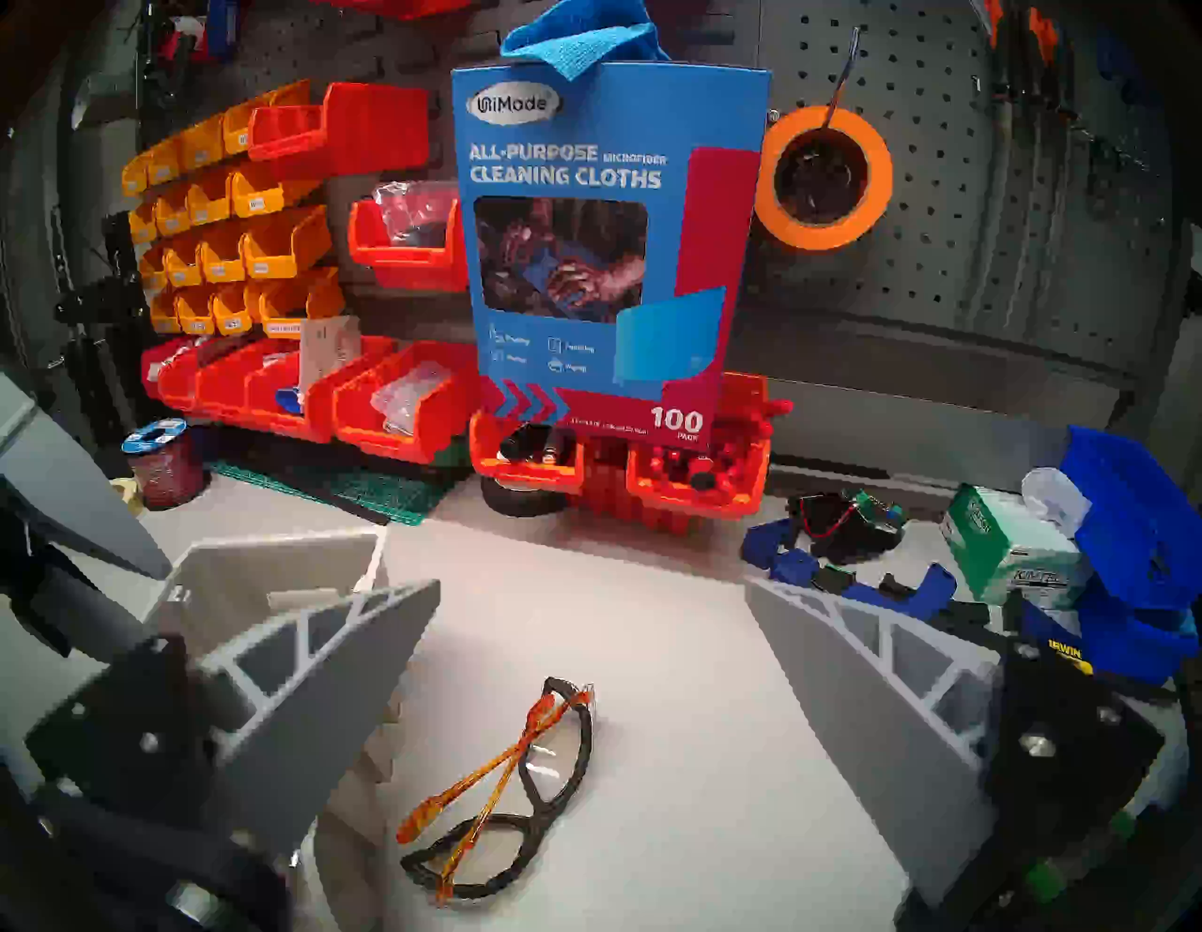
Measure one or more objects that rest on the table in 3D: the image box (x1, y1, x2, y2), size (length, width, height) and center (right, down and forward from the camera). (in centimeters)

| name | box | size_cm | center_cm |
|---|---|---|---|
| eyeglasses | [397, 677, 594, 904] | [15.0, 6.6, 5.4] | [-5.5, 18.7, 25.4] |

